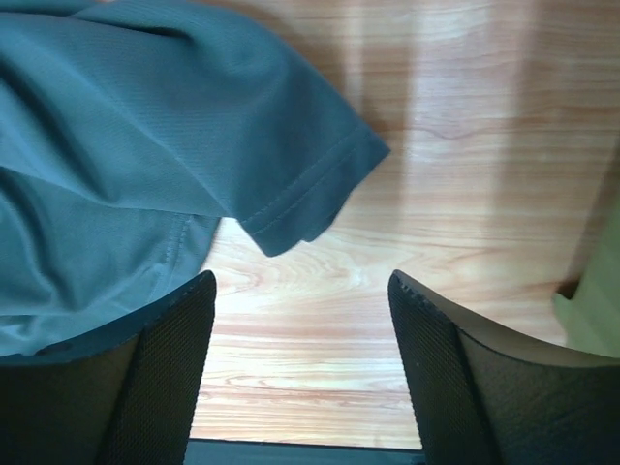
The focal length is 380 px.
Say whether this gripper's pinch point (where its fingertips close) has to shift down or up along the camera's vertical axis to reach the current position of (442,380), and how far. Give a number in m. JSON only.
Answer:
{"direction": "down", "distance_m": 0.019}

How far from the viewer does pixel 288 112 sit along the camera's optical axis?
0.480ft

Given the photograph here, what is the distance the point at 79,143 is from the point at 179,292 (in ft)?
0.319

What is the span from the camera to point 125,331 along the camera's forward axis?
8.8cm

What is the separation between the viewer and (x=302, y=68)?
0.463 feet

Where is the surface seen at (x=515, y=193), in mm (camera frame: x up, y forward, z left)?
(18, 178, -101)

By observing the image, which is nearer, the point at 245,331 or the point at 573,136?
the point at 573,136

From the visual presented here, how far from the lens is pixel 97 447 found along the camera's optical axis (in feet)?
0.229

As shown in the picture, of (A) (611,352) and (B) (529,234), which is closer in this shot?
(A) (611,352)

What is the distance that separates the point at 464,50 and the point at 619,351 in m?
0.138

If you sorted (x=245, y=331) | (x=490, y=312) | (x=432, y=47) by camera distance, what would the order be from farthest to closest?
1. (x=245, y=331)
2. (x=490, y=312)
3. (x=432, y=47)

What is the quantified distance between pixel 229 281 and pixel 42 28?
0.143 m

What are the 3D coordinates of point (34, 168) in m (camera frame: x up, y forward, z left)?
(0.029, 0.171, 0.126)

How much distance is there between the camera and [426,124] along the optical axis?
0.166 metres

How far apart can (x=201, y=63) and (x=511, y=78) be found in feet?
0.412

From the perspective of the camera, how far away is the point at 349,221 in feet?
0.633

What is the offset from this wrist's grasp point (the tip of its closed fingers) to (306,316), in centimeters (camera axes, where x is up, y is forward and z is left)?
(-3.2, 7.9, -0.2)

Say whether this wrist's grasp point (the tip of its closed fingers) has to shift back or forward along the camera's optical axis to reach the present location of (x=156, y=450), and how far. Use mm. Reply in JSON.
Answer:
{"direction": "back", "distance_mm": 57}

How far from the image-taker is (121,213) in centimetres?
19.7

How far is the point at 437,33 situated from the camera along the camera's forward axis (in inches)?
5.81

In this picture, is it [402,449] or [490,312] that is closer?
[490,312]

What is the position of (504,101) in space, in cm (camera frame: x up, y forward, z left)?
(5.5, 15.8, -8.4)

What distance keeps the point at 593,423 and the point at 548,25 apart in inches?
5.94

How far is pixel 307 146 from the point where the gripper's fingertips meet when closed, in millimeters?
55

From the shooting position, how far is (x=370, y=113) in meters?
0.165

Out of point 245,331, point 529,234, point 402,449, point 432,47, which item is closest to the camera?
point 432,47

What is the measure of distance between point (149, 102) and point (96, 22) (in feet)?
0.132
